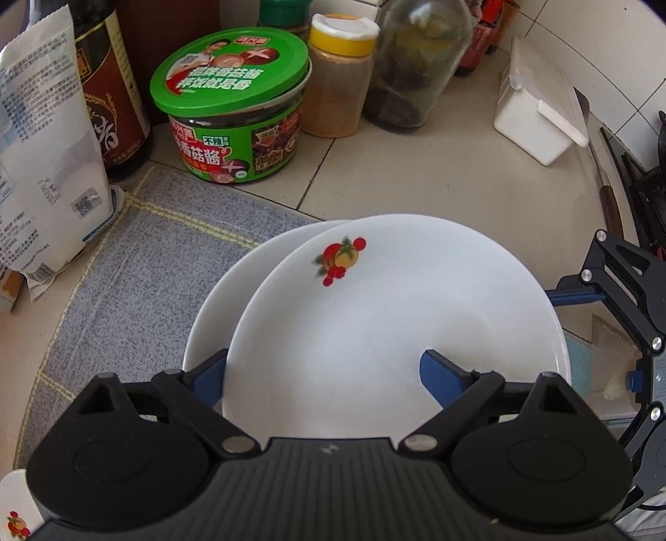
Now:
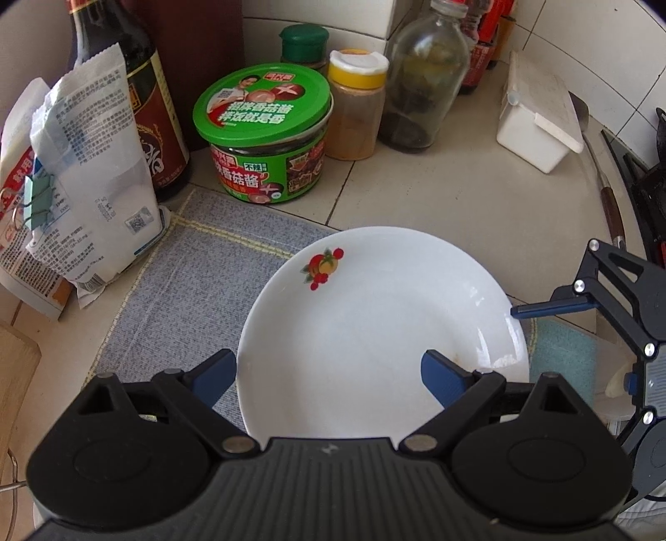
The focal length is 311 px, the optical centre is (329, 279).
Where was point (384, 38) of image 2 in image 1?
[376, 4]
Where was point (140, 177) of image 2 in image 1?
[88, 154]
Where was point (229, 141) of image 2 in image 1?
[186, 110]
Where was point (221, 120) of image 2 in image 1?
[179, 87]
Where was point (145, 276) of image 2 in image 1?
[95, 265]
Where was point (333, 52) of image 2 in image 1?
[316, 15]
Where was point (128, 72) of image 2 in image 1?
[77, 35]
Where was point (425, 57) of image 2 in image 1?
[422, 27]
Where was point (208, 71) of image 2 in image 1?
[175, 36]
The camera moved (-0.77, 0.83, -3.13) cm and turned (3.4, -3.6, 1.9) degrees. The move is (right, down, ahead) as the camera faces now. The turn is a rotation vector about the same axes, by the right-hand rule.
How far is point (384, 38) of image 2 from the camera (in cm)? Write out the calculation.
In image 1: (376, 4)
Lens distortion: too large to triangulate
Depth by eye ≈ 20.6 cm
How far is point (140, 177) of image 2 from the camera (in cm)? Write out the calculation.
In image 1: (88, 154)
Lens distortion: too large to triangulate
Depth by eye ≈ 17.3 cm
